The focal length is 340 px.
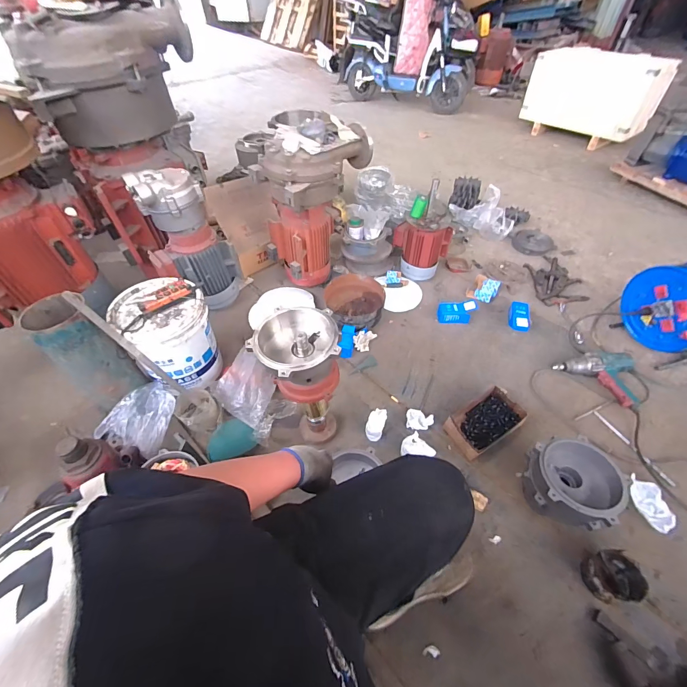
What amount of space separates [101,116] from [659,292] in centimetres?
195.2

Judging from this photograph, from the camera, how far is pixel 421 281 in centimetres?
160.4

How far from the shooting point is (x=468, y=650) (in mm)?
765

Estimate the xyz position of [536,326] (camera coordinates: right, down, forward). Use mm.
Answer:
(796, -70, 1411)

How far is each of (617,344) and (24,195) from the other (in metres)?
2.200

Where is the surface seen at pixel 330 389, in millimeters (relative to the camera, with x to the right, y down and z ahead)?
(-33, 113, 850)

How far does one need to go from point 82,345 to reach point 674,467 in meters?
1.759

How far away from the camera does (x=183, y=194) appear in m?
1.136

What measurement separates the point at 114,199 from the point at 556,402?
1.734 m

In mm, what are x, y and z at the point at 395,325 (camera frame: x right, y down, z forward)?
(216, -76, 1422)

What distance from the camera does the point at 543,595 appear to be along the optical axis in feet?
2.729

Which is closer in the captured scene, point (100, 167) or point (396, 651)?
point (396, 651)

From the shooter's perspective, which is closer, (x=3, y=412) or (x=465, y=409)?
(x=465, y=409)

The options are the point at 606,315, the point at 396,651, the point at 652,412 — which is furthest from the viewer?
the point at 606,315

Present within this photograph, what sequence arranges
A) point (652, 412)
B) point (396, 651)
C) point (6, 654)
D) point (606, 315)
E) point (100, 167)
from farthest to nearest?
point (606, 315) > point (100, 167) > point (652, 412) > point (396, 651) > point (6, 654)

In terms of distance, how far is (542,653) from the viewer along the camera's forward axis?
2.521 ft

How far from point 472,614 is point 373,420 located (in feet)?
1.697

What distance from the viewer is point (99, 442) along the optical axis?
86.8cm

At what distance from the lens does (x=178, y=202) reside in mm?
1129

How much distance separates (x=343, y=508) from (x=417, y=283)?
1292 millimetres

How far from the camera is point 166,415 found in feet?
3.454

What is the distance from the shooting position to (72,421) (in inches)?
44.49

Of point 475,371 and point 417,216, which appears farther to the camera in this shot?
point 417,216
